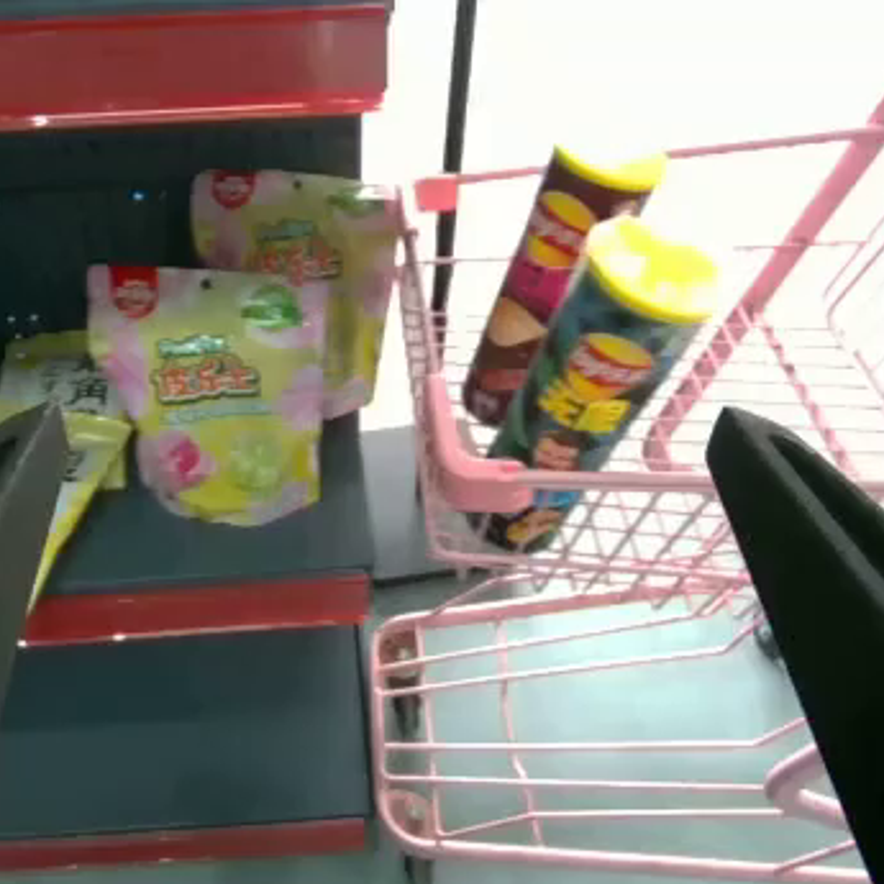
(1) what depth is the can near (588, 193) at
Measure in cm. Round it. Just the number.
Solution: 48
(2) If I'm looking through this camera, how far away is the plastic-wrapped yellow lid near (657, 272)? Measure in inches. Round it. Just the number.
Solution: 16
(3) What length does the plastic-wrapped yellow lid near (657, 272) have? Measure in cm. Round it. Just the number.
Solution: 7
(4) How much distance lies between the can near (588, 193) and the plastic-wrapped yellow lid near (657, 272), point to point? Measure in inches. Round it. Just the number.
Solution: 4
